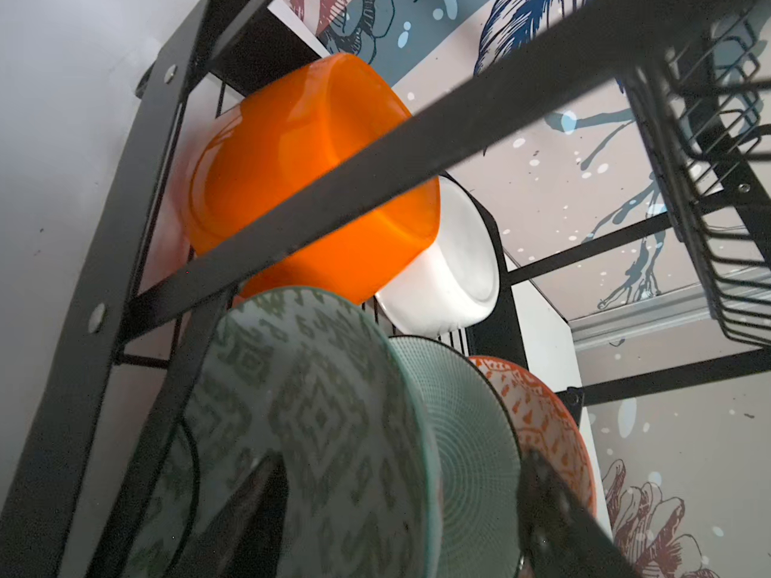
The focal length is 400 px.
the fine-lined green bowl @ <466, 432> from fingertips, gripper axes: right by 28 mm; down by 56 mm; forward by 55 mm
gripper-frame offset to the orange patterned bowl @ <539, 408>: right by 75 mm; down by 85 mm; forward by 92 mm
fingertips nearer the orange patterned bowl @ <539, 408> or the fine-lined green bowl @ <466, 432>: the fine-lined green bowl
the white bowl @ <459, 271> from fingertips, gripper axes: right by 38 mm; down by 46 mm; forward by 161 mm
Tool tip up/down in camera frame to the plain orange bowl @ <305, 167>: up
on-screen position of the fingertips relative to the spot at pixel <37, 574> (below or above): above
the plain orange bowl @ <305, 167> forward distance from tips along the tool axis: 87 mm
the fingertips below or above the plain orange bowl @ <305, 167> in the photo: below
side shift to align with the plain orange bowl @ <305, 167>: left by 35 mm
